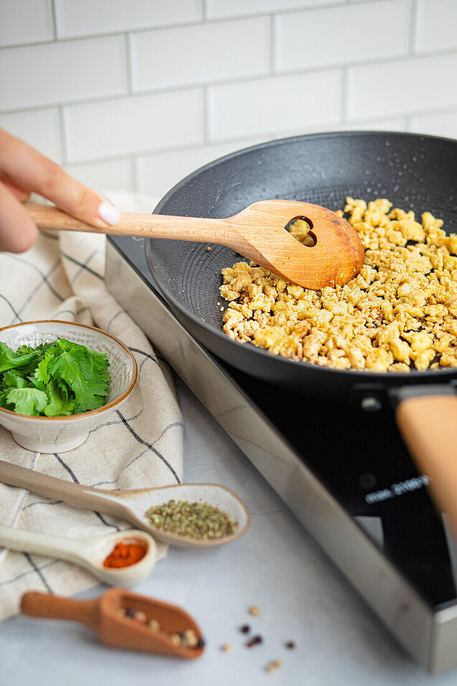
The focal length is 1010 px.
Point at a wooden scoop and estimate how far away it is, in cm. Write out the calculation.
Position in the image: (249, 236)
Edge pixels: (29, 211), (361, 252)
Span in the image = √((361 − 29)² + (252 − 211)²) = 335 px
Real span ≈ 24.5 cm
Depth = focal length × real span / span in the image = 1010 × 24.5 / 335 = 73.9 cm
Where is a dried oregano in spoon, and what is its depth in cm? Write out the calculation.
Position in the image: (191, 519)
Edge pixels: (145, 513), (237, 526)
Span in the image = √((237 − 145)² + (526 − 513)²) = 93 px
Real span ≈ 5.8 cm
Depth = focal length × real span / span in the image = 1010 × 5.8 / 93 = 63.0 cm
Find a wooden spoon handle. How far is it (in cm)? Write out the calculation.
Position in the image: (141, 225)
Edge pixels: (29, 214), (235, 233)
Span in the image = √((235 − 29)² + (233 − 214)²) = 207 px
Real span ≈ 13.7 cm
Depth = focal length × real span / span in the image = 1010 × 13.7 / 207 = 66.8 cm
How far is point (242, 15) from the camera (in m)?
0.937
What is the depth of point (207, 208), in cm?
82.4
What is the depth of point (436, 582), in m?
0.569
